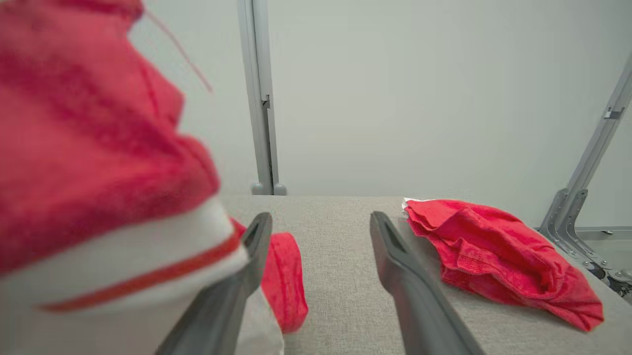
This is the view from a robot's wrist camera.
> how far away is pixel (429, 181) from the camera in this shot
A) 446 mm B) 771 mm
B)
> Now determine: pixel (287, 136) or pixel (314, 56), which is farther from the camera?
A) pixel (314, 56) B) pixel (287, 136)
B)
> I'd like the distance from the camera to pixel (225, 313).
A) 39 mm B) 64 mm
B)
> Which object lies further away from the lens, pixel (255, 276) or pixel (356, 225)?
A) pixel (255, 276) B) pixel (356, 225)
B)
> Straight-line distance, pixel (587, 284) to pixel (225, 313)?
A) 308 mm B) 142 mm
A)
